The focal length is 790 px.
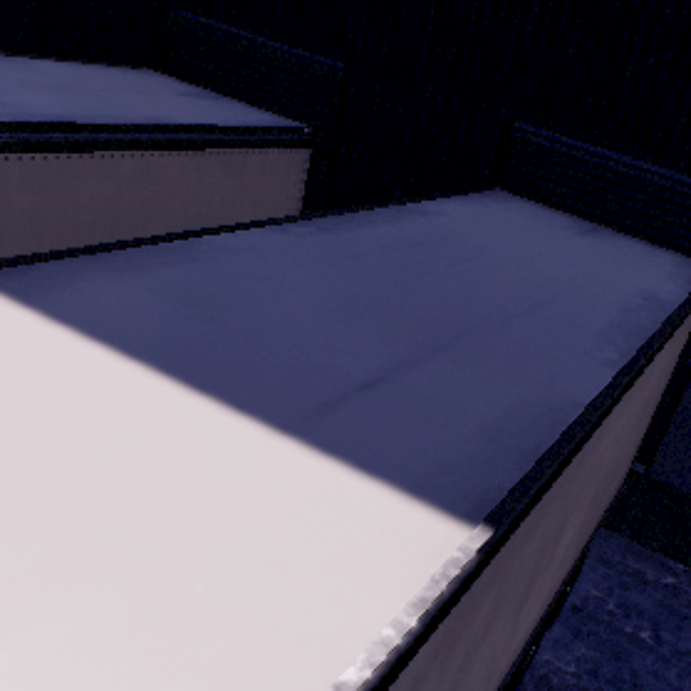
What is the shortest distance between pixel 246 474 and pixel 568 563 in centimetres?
481

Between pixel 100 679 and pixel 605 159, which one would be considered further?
pixel 605 159

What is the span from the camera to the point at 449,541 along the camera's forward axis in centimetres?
262

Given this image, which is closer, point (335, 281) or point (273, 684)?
point (273, 684)

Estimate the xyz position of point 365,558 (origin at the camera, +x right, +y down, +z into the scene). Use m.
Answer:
(0.07, 0.68, 2.44)

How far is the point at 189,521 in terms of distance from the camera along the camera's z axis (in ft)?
8.03

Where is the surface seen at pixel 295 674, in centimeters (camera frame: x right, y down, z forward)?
(-12, 84, 193)

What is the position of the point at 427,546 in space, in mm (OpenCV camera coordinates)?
(280, 679, 2563)

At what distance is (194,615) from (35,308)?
2.02m

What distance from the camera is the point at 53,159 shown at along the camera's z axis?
7.09 m

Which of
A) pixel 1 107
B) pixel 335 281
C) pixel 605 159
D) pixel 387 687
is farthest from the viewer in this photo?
pixel 605 159

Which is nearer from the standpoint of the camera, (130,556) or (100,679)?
(100,679)

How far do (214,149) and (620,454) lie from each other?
514cm

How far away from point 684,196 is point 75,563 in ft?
26.4

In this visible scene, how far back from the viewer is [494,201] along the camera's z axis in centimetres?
864

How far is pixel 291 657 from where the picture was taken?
199 centimetres

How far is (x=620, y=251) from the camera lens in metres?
7.85

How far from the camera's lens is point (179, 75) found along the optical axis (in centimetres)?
1173

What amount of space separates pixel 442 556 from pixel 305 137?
8.16 metres

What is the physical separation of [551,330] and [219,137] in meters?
4.93

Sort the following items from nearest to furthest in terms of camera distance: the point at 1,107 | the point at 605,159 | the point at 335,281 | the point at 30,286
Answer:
the point at 30,286, the point at 335,281, the point at 1,107, the point at 605,159

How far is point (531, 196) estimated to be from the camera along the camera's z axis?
9.47 meters

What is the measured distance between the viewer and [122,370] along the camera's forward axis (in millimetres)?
3288
